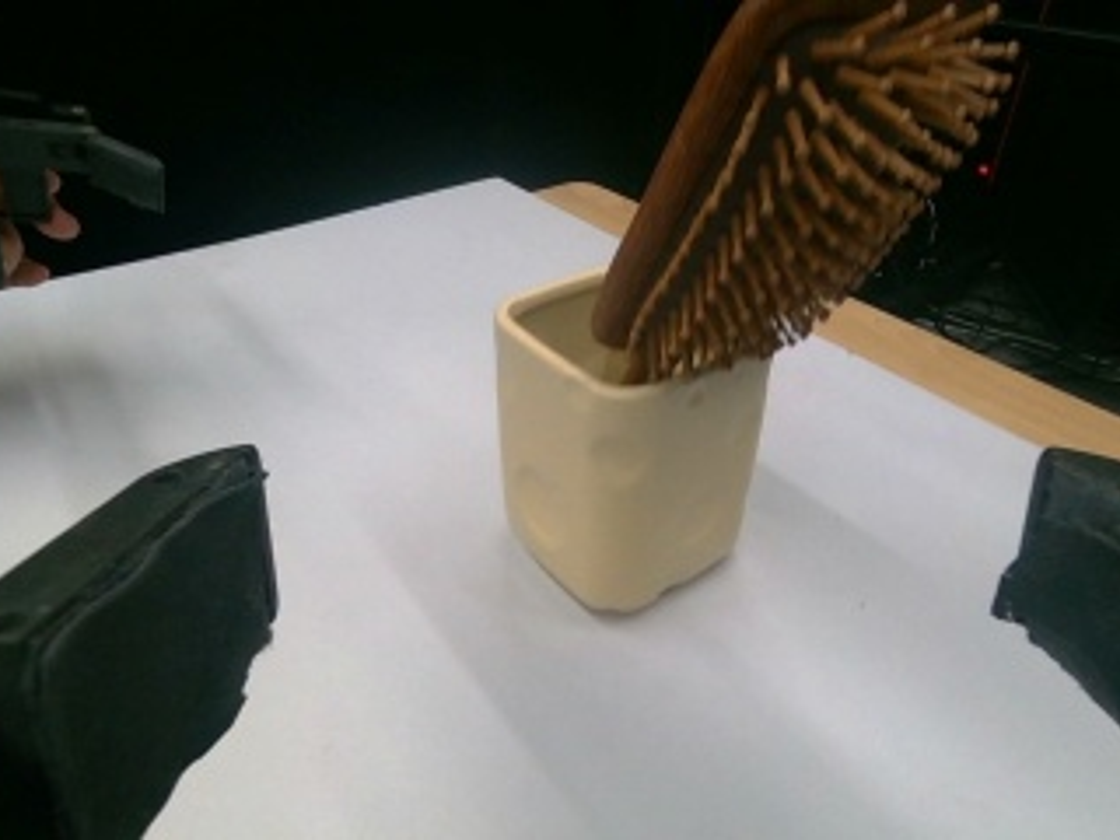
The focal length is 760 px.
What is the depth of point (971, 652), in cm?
28.7
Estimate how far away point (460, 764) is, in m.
0.251
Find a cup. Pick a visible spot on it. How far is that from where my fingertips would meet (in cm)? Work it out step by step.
Where the fingertips would meet: pixel (636, 464), depth ≈ 11.2 cm
Cup: pixel (631, 460), depth ≈ 24.8 cm
Forward = object depth − fingertip depth = 24.8 − 11.2 = 13.6 cm
Right of the fingertips ≈ 0.9 cm
Down from the fingertips ≈ 0.7 cm
Total distance = √(forward² + right² + down²) = √(13.6² + 0.9² + 0.7²) = 13.6 cm
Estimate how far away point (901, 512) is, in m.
0.350
